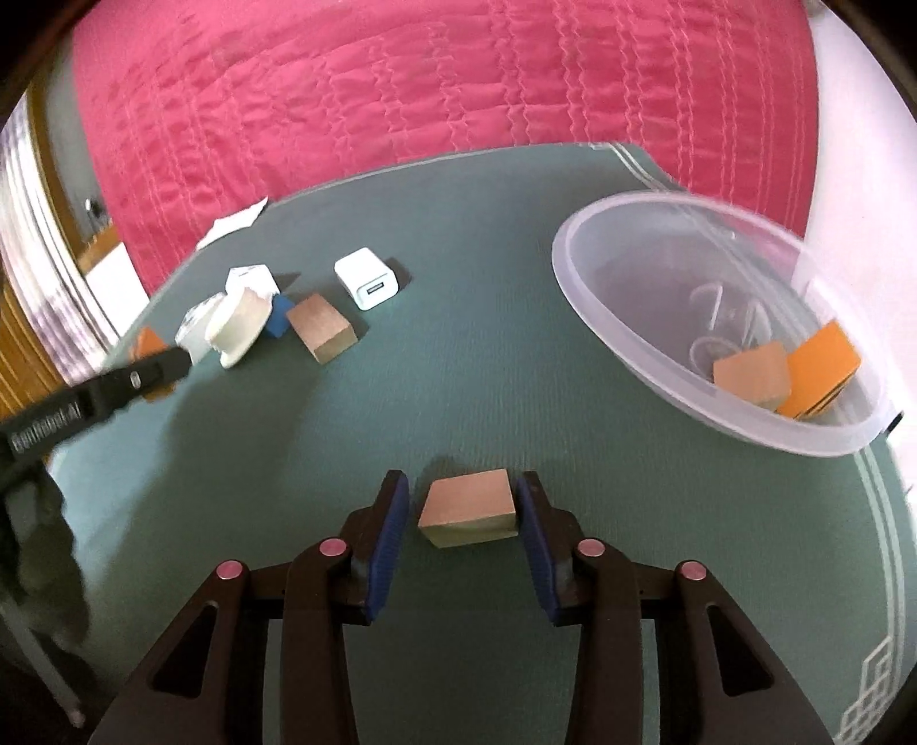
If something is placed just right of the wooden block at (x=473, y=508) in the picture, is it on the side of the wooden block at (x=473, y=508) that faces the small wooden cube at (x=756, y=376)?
yes
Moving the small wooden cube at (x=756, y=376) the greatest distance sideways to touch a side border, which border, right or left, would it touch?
left
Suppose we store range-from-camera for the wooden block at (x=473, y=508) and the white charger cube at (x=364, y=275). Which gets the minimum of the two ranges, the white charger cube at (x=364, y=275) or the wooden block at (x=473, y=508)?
the wooden block
